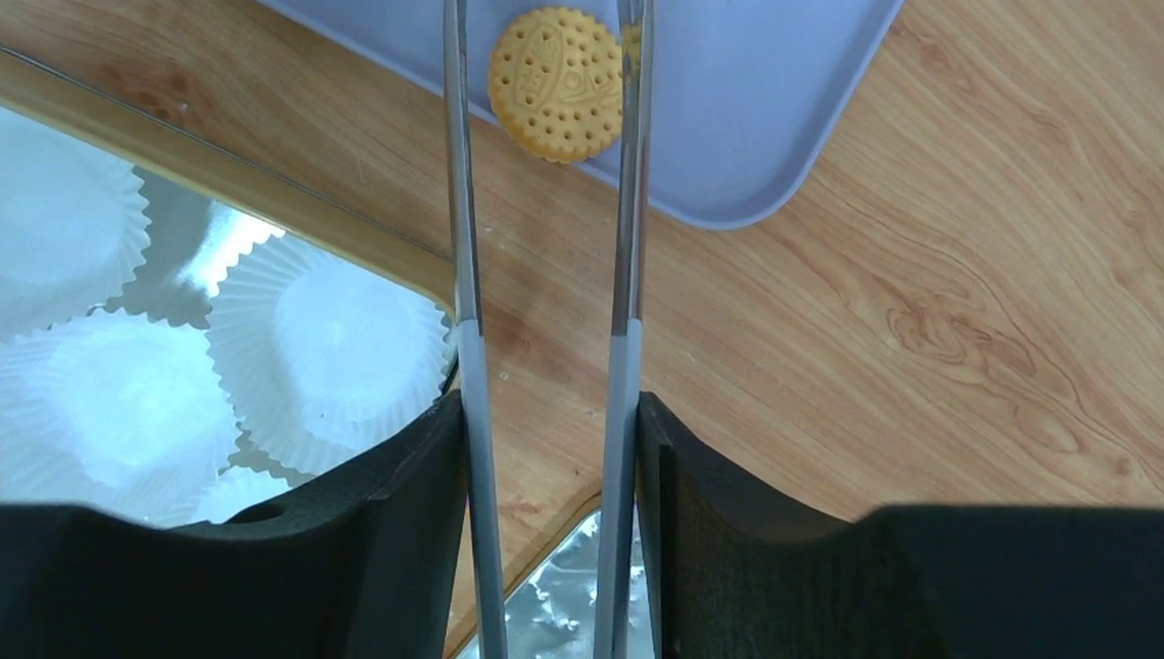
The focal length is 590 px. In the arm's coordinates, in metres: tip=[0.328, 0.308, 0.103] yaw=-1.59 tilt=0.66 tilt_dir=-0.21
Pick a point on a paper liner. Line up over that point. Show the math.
Paper liner: at (74, 239)
Where the gripper would land: (532, 331)
Offset right in the image ≈ -0.149 m
Offset up in the image ≈ 0.038 m
Image right, in the arm's axes = (cos(yaw), sin(yaw)) = (cos(-1.59), sin(-1.59)) = (-0.019, -1.000)
Image up, in the arm's axes = (-sin(yaw), cos(yaw)) = (1.000, -0.019)
Move = offset right × image right + offset up × image up = -0.149 × (-0.019, -1.000) + 0.038 × (1.000, -0.019) = (0.041, 0.148) m
Target = tip + move = (0.328, 0.308) + (0.041, 0.148) = (0.369, 0.456) m
Distance to move = √(0.041² + 0.148²) = 0.154 m
Lined up already (within 0.02 m)? 0.154 ≥ 0.02, so no
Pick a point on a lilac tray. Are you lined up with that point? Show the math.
Lilac tray: at (762, 61)
Where the gripper would land: (532, 331)
Offset right in the image ≈ 0.082 m
Offset up in the image ≈ 0.097 m
Image right, in the arm's axes = (cos(yaw), sin(yaw)) = (cos(-1.59), sin(-1.59)) = (-0.019, -1.000)
Image up, in the arm's axes = (-sin(yaw), cos(yaw)) = (1.000, -0.019)
Move = offset right × image right + offset up × image up = 0.082 × (-0.019, -1.000) + 0.097 × (1.000, -0.019) = (0.095, -0.084) m
Target = tip + move = (0.328, 0.308) + (0.095, -0.084) = (0.423, 0.224) m
Distance to move = √(0.095² + (-0.084)²) = 0.127 m
Lined up (within 0.02 m)? 0.127 ≥ 0.02, so no
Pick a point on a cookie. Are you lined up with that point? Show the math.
Cookie: at (555, 62)
Where the gripper would land: (532, 331)
Offset right in the image ≈ 0.007 m
Offset up in the image ≈ 0.092 m
Image right, in the arm's axes = (cos(yaw), sin(yaw)) = (cos(-1.59), sin(-1.59)) = (-0.019, -1.000)
Image up, in the arm's axes = (-sin(yaw), cos(yaw)) = (1.000, -0.019)
Move = offset right × image right + offset up × image up = 0.007 × (-0.019, -1.000) + 0.092 × (1.000, -0.019) = (0.092, -0.009) m
Target = tip + move = (0.328, 0.308) + (0.092, -0.009) = (0.420, 0.299) m
Distance to move = √(0.092² + (-0.009)²) = 0.092 m
Lined up (within 0.02 m)? 0.092 ≥ 0.02, so no
